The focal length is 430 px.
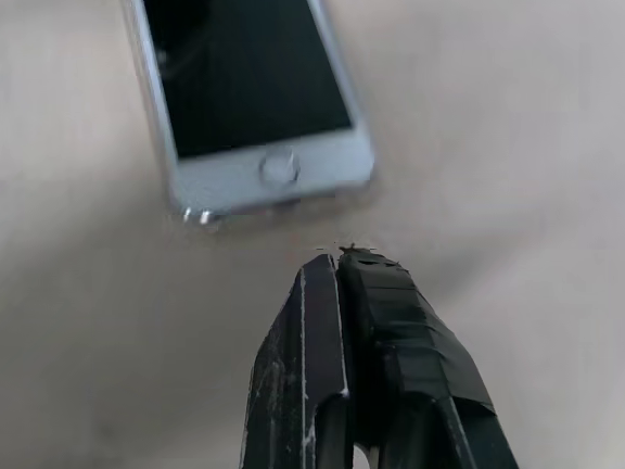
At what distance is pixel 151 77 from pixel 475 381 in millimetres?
116

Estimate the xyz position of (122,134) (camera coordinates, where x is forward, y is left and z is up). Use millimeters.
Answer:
(120, 55, 29)

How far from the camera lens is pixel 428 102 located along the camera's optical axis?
14.3 centimetres

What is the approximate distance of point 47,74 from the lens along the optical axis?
121 mm

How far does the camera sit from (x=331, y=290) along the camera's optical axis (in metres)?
0.074

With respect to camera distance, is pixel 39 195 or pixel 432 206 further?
pixel 432 206

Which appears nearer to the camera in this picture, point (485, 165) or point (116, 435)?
point (116, 435)

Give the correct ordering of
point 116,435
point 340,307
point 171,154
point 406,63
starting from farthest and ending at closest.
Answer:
point 406,63
point 171,154
point 116,435
point 340,307

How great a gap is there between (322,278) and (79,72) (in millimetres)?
101

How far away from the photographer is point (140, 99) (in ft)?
0.404

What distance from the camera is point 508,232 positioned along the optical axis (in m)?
0.138

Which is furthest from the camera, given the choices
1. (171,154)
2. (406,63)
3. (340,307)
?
(406,63)

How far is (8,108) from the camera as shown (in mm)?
116

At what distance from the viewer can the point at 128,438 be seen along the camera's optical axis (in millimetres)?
98

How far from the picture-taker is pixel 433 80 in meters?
0.146

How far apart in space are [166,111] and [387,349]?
0.096 metres

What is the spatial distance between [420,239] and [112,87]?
102 millimetres

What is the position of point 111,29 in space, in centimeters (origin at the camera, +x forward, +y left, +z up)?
(12.6, 6.1, 6.2)

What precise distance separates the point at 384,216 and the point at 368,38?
62mm

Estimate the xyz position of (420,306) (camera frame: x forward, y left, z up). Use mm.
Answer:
(71, -18, -12)

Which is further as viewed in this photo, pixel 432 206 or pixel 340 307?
pixel 432 206

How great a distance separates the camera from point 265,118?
126 millimetres
